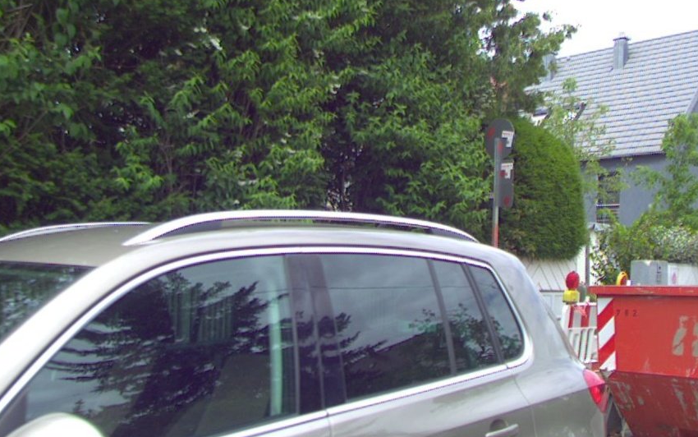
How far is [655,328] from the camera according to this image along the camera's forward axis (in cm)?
674

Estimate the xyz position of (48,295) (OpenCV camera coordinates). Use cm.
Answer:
(-72, 17, 189)

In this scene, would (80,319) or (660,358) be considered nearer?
(80,319)

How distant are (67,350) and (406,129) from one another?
5.08 metres

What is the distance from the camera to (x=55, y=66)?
5.48m

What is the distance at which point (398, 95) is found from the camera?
320 inches

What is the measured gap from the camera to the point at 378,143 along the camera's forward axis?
7.75 m

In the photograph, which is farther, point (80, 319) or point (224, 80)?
point (224, 80)

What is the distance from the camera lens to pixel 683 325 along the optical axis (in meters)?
6.61

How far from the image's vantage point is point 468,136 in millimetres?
9216

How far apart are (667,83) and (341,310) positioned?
3346 centimetres

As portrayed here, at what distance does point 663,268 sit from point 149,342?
1046cm

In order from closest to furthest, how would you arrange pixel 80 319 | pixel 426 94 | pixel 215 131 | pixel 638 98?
1. pixel 80 319
2. pixel 215 131
3. pixel 426 94
4. pixel 638 98

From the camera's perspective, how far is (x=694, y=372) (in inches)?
256

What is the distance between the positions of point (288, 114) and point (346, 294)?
4750 mm

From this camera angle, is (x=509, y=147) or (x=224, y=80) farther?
(x=509, y=147)

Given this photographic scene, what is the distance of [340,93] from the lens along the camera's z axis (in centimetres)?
801

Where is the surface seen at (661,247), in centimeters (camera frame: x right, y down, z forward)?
(468, 44, 1281)

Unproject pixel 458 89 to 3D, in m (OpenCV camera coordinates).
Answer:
(1.13, -1.30, 8.81)

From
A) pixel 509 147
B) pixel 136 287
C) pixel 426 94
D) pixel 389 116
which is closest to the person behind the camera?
pixel 136 287

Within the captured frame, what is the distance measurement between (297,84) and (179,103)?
1.33 m

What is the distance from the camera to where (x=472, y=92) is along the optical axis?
946cm

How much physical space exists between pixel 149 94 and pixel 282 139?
4.38 feet
